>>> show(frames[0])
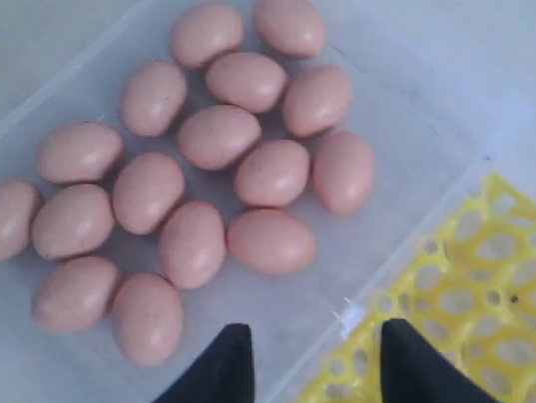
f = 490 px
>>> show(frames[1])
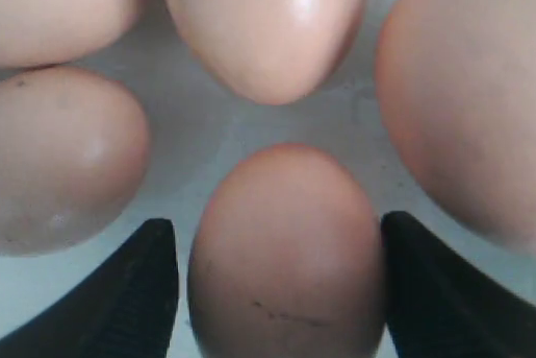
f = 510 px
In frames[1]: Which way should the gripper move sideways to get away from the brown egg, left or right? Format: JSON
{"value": "right"}
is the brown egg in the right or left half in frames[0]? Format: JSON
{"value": "left"}
